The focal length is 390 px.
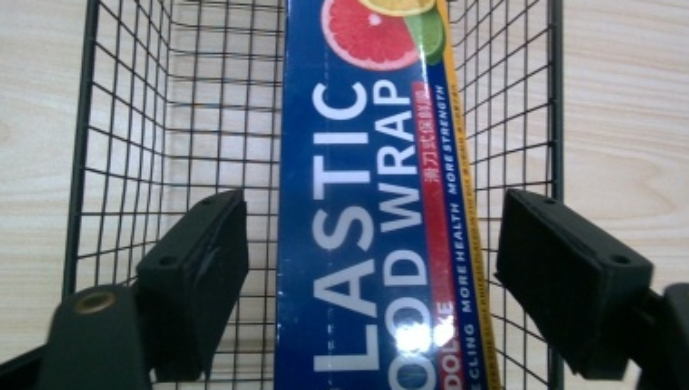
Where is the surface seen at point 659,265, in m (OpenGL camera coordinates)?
(0.179, -0.040, -0.226)

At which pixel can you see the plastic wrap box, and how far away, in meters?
(372,198), 0.094 meters

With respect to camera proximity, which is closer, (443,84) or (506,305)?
(443,84)

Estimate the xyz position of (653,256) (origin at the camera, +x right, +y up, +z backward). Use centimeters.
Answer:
(17.5, -3.5, -22.6)

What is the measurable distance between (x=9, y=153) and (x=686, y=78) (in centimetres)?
36.4

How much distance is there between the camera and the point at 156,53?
0.610 ft

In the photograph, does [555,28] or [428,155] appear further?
[555,28]

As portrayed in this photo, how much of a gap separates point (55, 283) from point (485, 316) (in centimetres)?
18.6

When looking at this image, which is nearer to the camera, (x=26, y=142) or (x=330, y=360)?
(x=330, y=360)

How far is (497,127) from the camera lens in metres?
0.21

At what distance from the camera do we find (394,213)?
93mm

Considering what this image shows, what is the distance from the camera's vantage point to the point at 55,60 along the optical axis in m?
0.18

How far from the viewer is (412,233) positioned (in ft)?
0.30

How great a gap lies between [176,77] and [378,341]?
0.16 meters

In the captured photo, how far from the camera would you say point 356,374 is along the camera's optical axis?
0.08 metres

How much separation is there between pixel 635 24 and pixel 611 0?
20 mm

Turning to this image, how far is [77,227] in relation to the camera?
11.0 cm

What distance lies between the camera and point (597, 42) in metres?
0.23
